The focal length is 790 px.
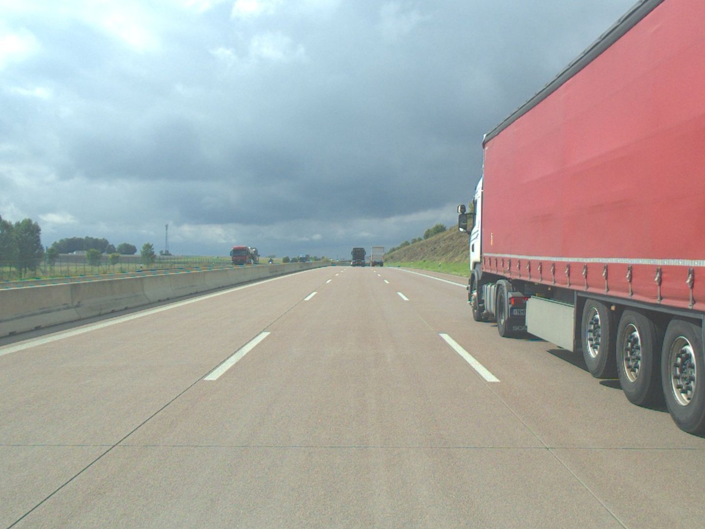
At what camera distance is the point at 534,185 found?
1285cm

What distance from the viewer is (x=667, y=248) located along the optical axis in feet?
24.0

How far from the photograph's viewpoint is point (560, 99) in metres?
11.3

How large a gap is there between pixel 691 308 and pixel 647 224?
4.24ft

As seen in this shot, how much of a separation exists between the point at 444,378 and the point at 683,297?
3.73 metres

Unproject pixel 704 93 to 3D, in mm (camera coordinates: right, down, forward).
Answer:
(2955, -1369, 6554)

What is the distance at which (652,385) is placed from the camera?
26.9 feet

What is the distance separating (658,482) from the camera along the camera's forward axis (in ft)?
17.7

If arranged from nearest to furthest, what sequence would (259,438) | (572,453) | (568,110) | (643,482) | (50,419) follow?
(643,482) → (572,453) → (259,438) → (50,419) → (568,110)

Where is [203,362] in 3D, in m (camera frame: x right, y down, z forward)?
(-2.11, 1.33, 11.36)

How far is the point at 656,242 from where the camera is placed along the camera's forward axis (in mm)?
7596

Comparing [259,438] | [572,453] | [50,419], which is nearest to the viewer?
[572,453]

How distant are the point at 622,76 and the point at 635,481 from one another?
4.69m

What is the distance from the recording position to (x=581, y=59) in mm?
10147

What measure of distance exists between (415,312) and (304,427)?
14.6 m

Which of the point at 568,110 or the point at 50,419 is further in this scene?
the point at 568,110

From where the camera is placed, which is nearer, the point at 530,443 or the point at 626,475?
the point at 626,475

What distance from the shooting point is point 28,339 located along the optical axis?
46.7ft

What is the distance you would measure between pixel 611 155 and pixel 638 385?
2.51m

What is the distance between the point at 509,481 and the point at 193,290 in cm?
2623

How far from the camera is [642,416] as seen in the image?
7.63 meters

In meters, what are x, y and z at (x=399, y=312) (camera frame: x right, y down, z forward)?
(1.27, 1.23, 21.44)
